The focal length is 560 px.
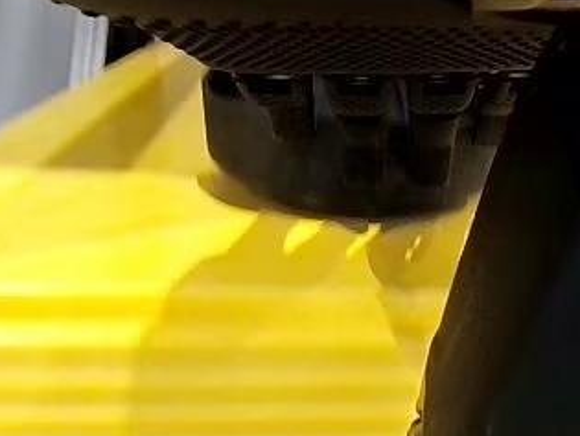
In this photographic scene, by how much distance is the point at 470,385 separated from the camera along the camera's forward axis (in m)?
0.061

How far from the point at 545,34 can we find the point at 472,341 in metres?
0.038

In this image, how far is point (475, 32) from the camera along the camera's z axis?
0.217ft

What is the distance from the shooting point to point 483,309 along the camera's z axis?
61 millimetres

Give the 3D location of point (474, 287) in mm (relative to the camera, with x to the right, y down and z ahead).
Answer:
(22, 9, 65)

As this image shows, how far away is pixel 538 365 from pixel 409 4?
3.9 cm

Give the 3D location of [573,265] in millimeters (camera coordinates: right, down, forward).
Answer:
(24, 4, 44)

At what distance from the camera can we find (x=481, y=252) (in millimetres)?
65

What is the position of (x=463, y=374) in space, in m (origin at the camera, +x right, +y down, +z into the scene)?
(0.020, 0.018, 0.064)

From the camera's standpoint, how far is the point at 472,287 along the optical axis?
6.6 centimetres

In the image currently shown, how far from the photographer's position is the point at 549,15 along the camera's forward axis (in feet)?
0.184

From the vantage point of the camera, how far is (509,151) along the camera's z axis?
0.063 meters

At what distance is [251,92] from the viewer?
0.378ft

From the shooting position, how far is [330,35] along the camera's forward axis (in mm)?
74
